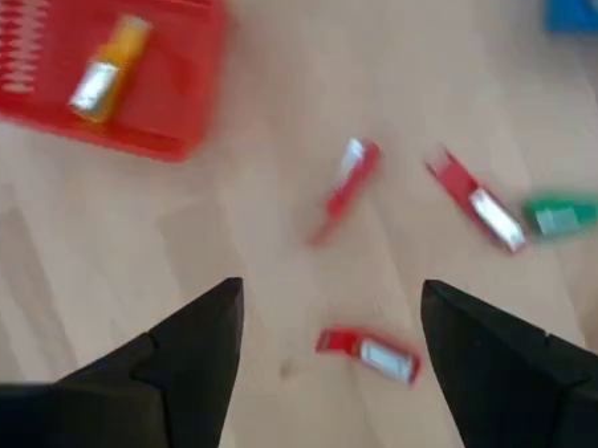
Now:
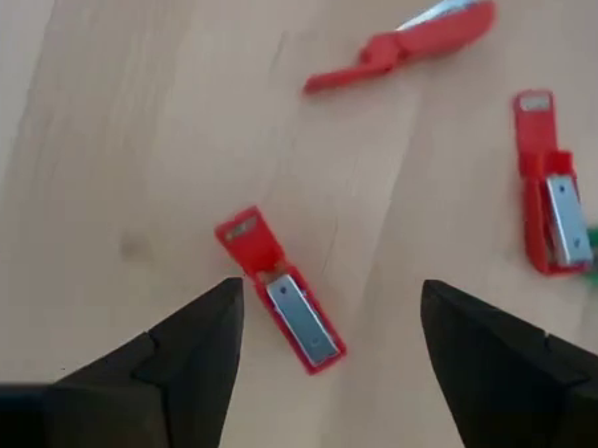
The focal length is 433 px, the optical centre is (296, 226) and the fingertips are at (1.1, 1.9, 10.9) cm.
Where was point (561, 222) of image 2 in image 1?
[495, 221]
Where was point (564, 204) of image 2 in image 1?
[491, 210]
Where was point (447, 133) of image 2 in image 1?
[402, 213]
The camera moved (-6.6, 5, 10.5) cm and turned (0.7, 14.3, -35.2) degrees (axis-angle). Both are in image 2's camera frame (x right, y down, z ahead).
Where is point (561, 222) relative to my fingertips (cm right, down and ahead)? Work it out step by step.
In image 1: (495, 221)
Lens distortion: small
Corrected for the turn = (495, 221) rotated by (-0.7, -14.3, 35.2) degrees = (350, 303)
Disparity in x = 350 - 561 = -211 px
Pixels from centre = 350 - 296 = 54 px
Depth = (focal length * move right - pixels from centre * move ahead) / disparity = (433 * (-6.6) - 54 * 10.5) / (-211) = (-2857.8 - 567) / (-211) = -3424.8 / (-211) = 16.2 cm
Right of the camera = (x - centre x) * depth / focal length = (561 - 296) * 16.2 / 433 = 9.9 cm
Down from the camera = (y - centre y) * depth / focal length = (222 - 226) * 16.2 / 433 = -0.1 cm
Offset = (right, down, depth) - fingertips = (9.9, -0.1, 16.2) - (1.1, 1.9, 10.9) = (8.8, -2.0, 5.3) cm
Is that point where the fingertips would close? no
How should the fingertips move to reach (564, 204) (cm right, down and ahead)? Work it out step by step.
In image 1: (491, 210)
Lens distortion: small
Corrected for the turn = (491, 210) rotated by (-0.7, -14.3, 35.2) degrees = (353, 292)
Disparity in x = 353 - 564 = -211 px
Pixels from centre = 353 - 296 = 57 px
Depth = (focal length * move right - pixels from centre * move ahead) / disparity = (433 * (-6.6) - 57 * 10.5) / (-211) = (-2857.8 - 598.5) / (-211) = -3456.3 / (-211) = 16.4 cm
Right of the camera ≈ 10.3 cm
Down from the camera ≈ -0.8 cm
Offset = (right, down, depth) - fingertips = (10.3, -0.8, 16.4) - (1.1, 1.9, 10.9) = (9.2, -2.7, 5.5) cm
Is that point where the fingertips would close? no
